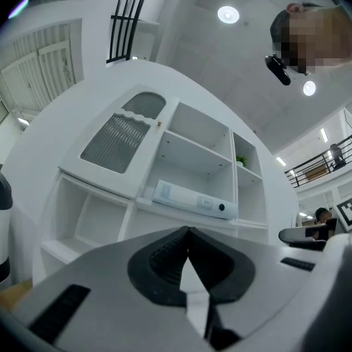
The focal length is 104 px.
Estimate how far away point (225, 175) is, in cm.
56.2
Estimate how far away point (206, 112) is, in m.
1.141
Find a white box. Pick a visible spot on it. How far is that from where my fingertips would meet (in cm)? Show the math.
Where the fingertips would meet: pixel (192, 225), depth: about 11.0 cm
White box: pixel (192, 201), depth: about 32.0 cm
Ahead = object depth - fingertip depth = 32.0 - 11.0 = 21.0 cm
Right of the fingertips: about 1.2 cm
Down from the fingertips: about 2.4 cm
Straight-line distance = sqrt(ahead^2 + right^2 + down^2) = sqrt(21.0^2 + 1.2^2 + 2.4^2) = 21.2 cm
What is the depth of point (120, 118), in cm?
37.1
